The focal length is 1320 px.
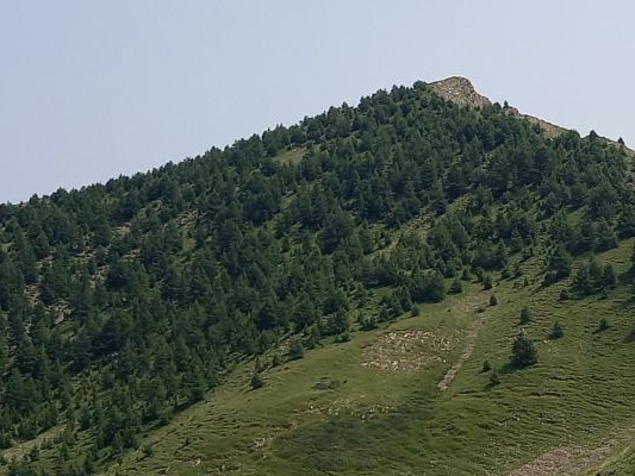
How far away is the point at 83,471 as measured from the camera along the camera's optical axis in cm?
8104

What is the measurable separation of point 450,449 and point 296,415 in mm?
10465

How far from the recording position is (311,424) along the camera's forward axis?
7817 centimetres

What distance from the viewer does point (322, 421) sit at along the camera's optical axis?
78367 mm

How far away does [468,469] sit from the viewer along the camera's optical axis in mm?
70601

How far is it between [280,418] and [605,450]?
20177mm

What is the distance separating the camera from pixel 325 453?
7452 centimetres

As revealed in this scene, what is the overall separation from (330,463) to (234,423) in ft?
30.3

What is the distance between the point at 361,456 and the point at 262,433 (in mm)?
6639

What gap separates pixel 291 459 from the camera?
73982 millimetres

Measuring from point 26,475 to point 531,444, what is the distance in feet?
99.2

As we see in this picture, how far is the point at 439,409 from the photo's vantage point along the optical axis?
7972cm

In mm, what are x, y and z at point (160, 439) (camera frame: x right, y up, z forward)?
(-9190, -12207, 82804)

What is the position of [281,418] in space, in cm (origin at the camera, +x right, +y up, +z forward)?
(-193, -1067, 7964)

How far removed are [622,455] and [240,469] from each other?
79.5 feet

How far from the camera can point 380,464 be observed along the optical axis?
73.1m

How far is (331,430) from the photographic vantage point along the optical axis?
77.2 metres

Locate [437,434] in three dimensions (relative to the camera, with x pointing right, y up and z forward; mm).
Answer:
(6950, -11367, 75977)
